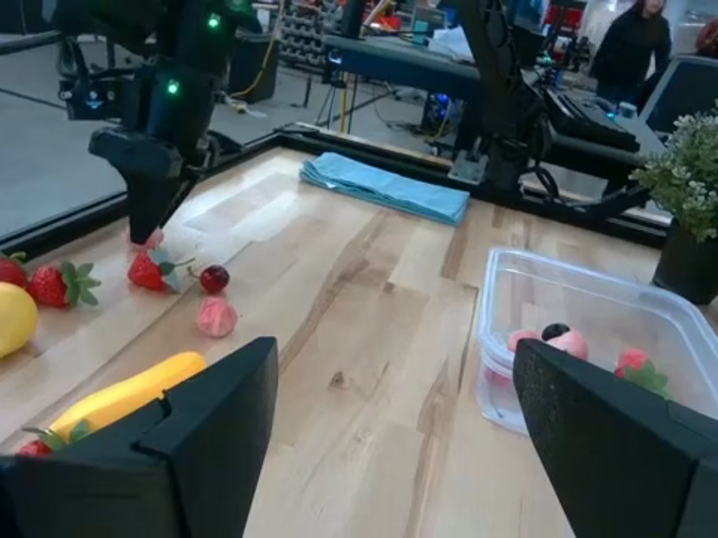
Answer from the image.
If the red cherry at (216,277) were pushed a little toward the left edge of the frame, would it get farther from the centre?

yes

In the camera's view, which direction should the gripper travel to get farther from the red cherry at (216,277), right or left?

right

